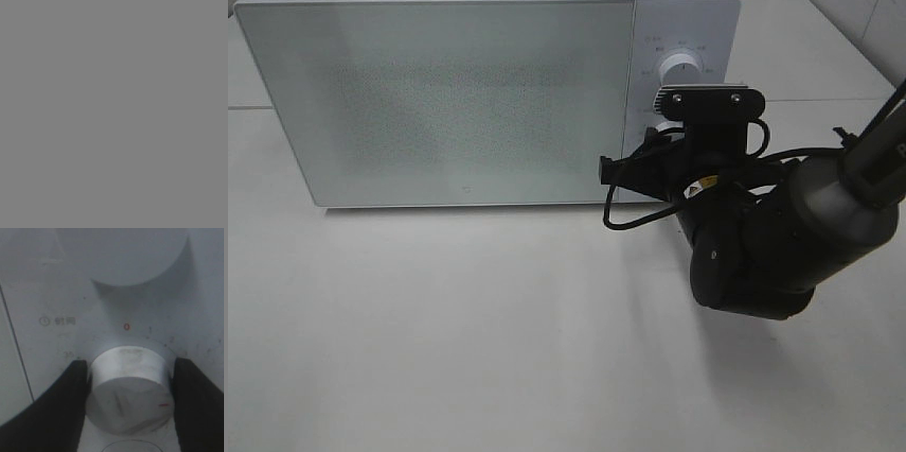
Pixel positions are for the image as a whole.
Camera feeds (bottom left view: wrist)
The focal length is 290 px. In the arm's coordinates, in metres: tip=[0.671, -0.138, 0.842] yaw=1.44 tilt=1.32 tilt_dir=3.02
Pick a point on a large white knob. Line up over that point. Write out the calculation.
Large white knob: at (120, 229)
Where the gripper would land: (129, 380)
Offset right in the image ≈ -0.003 m
Offset up in the image ≈ -0.002 m
Image right, in the arm's axes = (cos(yaw), sin(yaw)) = (cos(1.44), sin(1.44)) = (0.130, 0.991)
Image up, in the arm's axes = (-sin(yaw), cos(yaw)) = (-0.991, 0.130)
Move = offset right × image right + offset up × image up = -0.003 × (0.130, 0.991) + (-0.002) × (-0.991, 0.130) = (0.002, -0.003) m
Target = tip + move = (0.671, -0.138) + (0.002, -0.003) = (0.673, -0.141) m
Length of the move = √(0.002² + (-0.003)²) = 0.004 m
Lined up before moving (within 0.02 m)? 0.004 < 0.02, so yes
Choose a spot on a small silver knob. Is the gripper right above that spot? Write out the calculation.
Small silver knob: at (128, 392)
Where the gripper would land: (129, 380)
Offset right in the image ≈ -0.001 m
Offset up in the image ≈ -0.009 m
Image right, in the arm's axes = (cos(yaw), sin(yaw)) = (cos(1.44), sin(1.44)) = (0.130, 0.991)
Image up, in the arm's axes = (-sin(yaw), cos(yaw)) = (-0.991, 0.130)
Move = offset right × image right + offset up × image up = -0.001 × (0.130, 0.991) + (-0.009) × (-0.991, 0.130) = (0.009, -0.002) m
Target = tip + move = (0.671, -0.138) + (0.009, -0.002) = (0.680, -0.140) m
Length of the move = √(0.009² + (-0.002)²) = 0.009 m
Lined up (within 0.02 m)? 0.009 < 0.02, so yes
